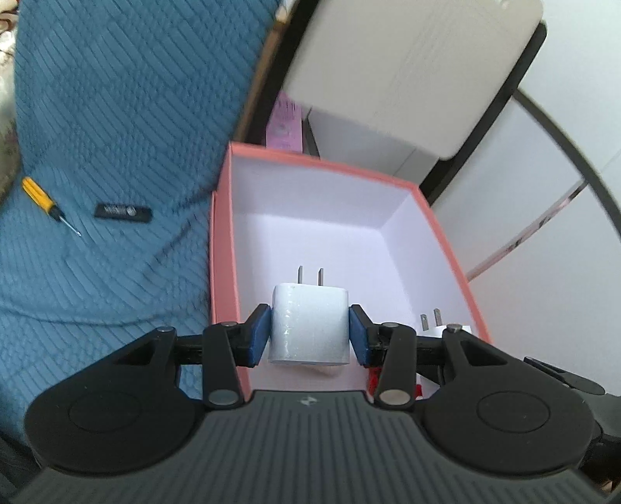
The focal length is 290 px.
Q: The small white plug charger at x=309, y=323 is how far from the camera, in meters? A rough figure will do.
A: ~0.14 m
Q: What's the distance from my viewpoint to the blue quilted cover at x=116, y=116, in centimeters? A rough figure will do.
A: ~30 cm
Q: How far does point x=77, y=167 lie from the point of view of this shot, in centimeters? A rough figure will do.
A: ~33 cm
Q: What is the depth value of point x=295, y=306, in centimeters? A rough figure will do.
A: ~14 cm
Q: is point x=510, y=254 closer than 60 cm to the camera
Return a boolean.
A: true
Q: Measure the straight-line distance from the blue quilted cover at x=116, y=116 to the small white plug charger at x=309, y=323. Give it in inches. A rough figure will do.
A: ~15 in
